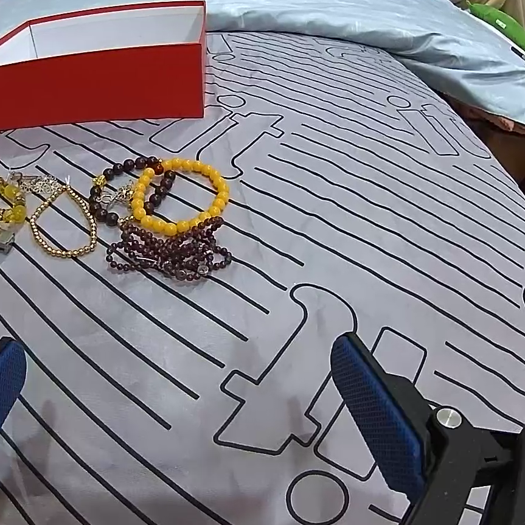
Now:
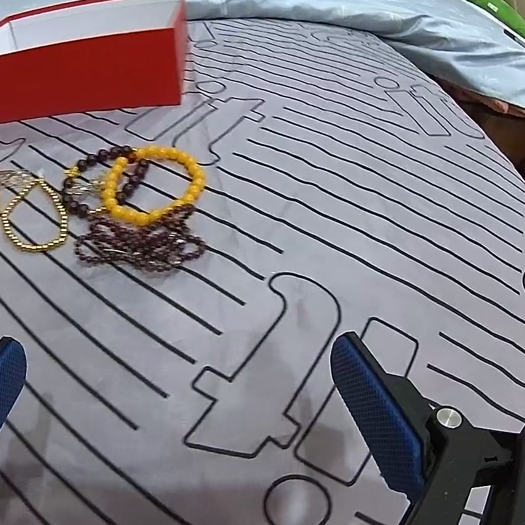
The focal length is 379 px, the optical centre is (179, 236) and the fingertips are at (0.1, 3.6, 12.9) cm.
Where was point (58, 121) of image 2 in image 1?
[82, 129]
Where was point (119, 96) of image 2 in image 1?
[143, 107]
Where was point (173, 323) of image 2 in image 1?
[202, 329]
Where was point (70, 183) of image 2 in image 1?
[98, 191]
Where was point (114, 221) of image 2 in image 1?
[144, 231]
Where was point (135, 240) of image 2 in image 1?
[165, 249]
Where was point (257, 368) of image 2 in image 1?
[281, 372]
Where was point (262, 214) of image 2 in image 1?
[284, 228]
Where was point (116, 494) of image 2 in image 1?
[149, 492]
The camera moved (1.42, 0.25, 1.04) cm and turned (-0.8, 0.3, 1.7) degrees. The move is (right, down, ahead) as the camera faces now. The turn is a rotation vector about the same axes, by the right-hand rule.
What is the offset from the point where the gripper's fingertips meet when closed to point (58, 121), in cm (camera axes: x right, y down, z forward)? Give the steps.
Same point in image 1: (82, 129)
Lens distortion: too large to triangulate
Estimated depth ≈ 29.4 cm
Right of the camera ≈ -10.1 cm
Down from the camera ≈ -9.5 cm
From the fingertips = (right, down, depth) - fingertips = (-10.1, -9.5, 29.4) - (0.1, 3.6, 12.9) = (-10.2, -13.1, 16.5) cm
Between the fingers? no
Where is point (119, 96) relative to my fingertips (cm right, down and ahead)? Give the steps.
Same point in image 1: (143, 107)
Lens distortion: too large to triangulate
Estimated depth ≈ 28.6 cm
Right of the camera ≈ -4.8 cm
Down from the camera ≈ -11.2 cm
From the fingertips = (right, down, depth) - fingertips = (-4.8, -11.2, 28.6) - (0.1, 3.6, 12.9) = (-4.9, -14.8, 15.7) cm
Between the fingers? no
